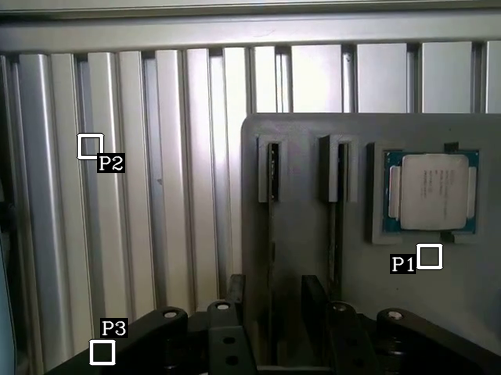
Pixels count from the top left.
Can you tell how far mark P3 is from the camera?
7.9 cm

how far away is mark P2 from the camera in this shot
18.6 cm

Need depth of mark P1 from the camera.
18.3 cm

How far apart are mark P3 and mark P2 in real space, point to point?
14.0 cm

